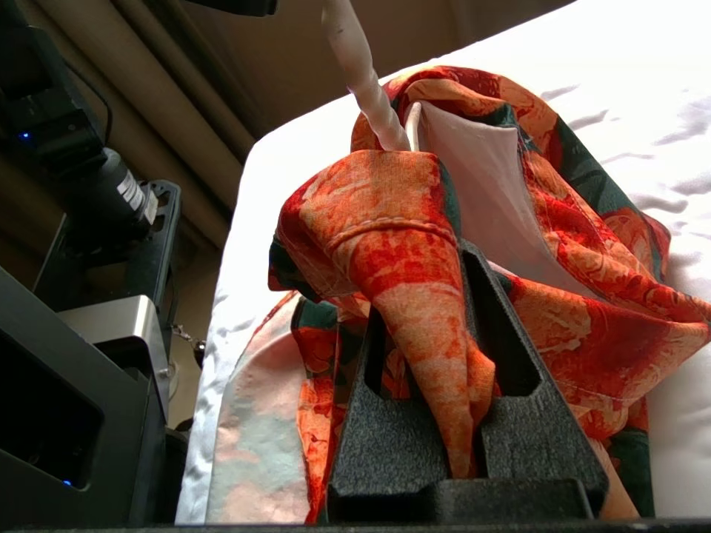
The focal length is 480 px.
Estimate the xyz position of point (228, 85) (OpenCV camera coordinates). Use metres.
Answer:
(-0.353, -0.506, 1.352)

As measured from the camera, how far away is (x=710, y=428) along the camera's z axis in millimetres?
263

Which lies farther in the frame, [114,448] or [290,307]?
[290,307]

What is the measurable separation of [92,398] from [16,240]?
1483 millimetres

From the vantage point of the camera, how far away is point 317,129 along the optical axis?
0.700 m

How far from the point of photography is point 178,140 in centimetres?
132.0

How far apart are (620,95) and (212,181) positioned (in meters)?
1.193

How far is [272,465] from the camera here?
15.17 inches

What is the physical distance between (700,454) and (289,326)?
0.341 m

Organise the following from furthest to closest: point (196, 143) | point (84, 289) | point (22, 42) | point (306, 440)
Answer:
1. point (196, 143)
2. point (84, 289)
3. point (22, 42)
4. point (306, 440)

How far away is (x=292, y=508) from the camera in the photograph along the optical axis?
0.354 metres

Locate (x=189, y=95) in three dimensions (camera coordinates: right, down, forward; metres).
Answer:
(-0.441, -0.460, 1.304)

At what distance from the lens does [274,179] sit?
2.175 ft

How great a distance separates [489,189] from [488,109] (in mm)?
44

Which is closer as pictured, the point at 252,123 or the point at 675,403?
the point at 675,403

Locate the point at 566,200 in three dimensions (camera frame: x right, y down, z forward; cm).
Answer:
(9.6, -3.0, 20.9)

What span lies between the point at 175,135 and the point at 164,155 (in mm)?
75

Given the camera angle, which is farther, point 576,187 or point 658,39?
point 658,39

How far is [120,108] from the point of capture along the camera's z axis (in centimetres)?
124.5

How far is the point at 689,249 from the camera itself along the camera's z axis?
34.0 cm

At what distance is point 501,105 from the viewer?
216mm

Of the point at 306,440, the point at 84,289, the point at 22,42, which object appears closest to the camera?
the point at 306,440

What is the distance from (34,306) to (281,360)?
0.610 feet
